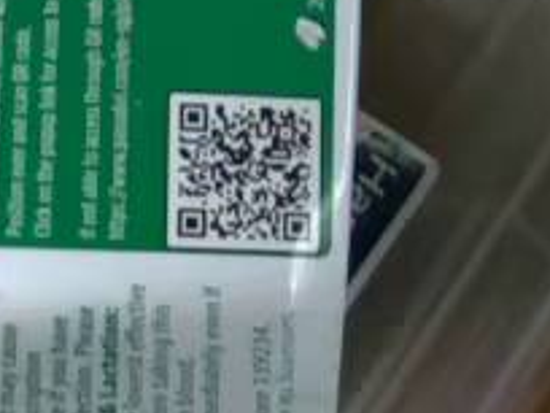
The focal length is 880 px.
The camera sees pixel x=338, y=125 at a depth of 7.7 cm.
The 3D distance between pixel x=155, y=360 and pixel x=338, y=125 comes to 2.5 cm.
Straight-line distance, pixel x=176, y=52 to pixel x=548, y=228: 21.6 cm.
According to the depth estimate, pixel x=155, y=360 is 7.4 cm from the camera.
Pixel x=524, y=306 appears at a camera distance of 27.0 cm.
